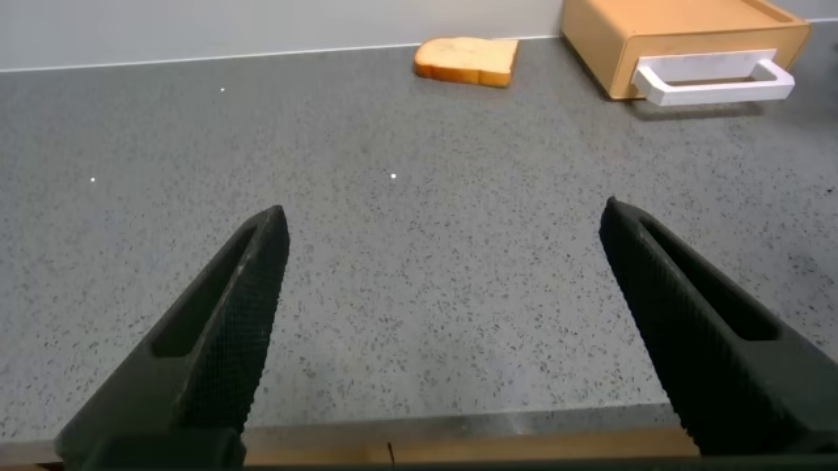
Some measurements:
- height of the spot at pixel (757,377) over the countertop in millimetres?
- 195 mm
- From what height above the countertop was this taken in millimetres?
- 261 mm
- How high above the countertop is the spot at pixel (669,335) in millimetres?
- 179 mm
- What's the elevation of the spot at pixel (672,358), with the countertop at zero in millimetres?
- 177 mm
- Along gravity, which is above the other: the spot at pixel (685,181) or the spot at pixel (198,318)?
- The spot at pixel (198,318)
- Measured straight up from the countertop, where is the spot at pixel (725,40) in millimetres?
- 67 mm
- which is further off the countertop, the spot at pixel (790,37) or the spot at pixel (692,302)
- The spot at pixel (692,302)
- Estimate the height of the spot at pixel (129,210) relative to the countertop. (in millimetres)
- 0 mm
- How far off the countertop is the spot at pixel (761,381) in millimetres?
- 195 mm
